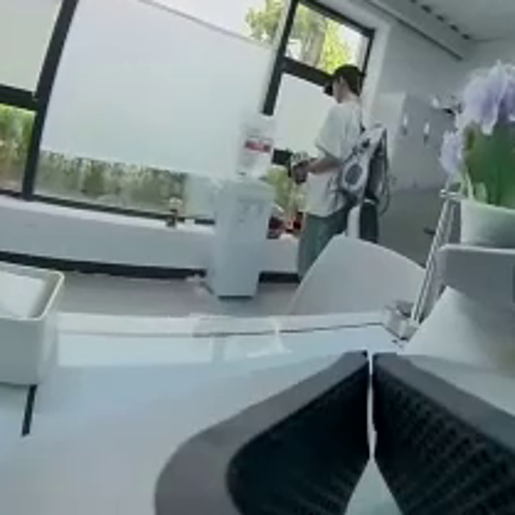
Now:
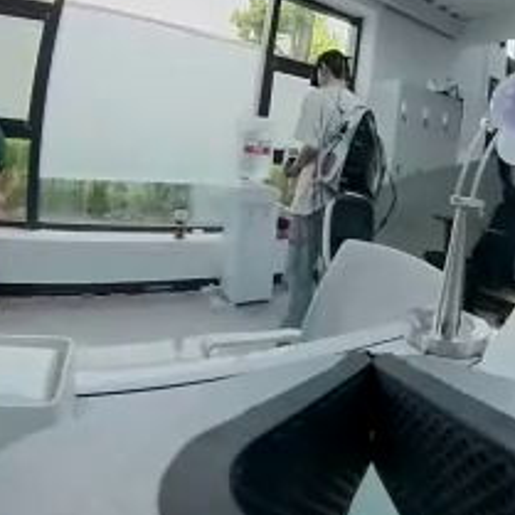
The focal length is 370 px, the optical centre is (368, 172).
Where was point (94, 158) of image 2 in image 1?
[95, 136]
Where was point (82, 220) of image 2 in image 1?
[76, 198]
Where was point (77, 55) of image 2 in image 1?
[92, 35]
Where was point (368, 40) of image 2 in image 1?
[378, 52]
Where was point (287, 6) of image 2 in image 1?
[302, 10]
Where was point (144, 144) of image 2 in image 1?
[147, 129]
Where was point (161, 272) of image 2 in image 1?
[149, 257]
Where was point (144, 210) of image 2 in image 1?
[138, 195]
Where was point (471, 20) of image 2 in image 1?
[481, 42]
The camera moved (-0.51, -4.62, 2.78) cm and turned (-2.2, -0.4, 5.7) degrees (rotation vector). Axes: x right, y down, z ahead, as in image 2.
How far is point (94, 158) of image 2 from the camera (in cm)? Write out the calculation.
Match in image 1: (95, 136)
Lens distortion: too large to triangulate
Depth by eye ≈ 231.5 cm
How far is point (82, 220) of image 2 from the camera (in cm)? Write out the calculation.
Match in image 1: (76, 198)
Lens distortion: too large to triangulate
Depth by eye ≈ 230.1 cm
